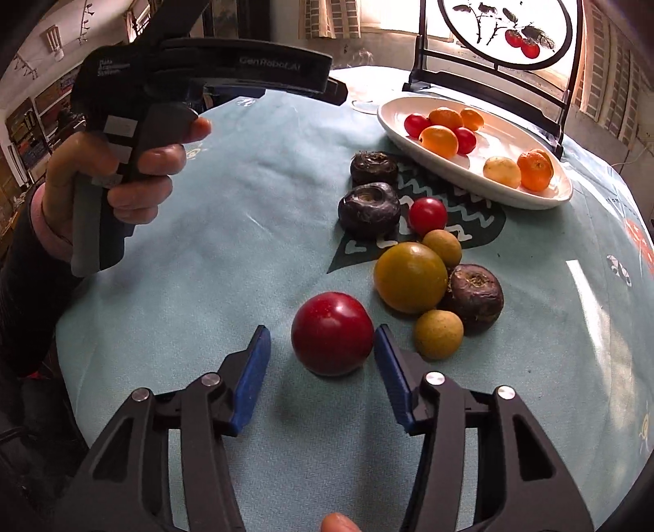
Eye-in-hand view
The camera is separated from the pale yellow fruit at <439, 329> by 4.2 inches.
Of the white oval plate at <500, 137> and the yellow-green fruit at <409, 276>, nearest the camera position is the yellow-green fruit.
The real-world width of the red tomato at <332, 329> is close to 1.4 inches.
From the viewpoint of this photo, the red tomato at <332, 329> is 4.0 inches away.
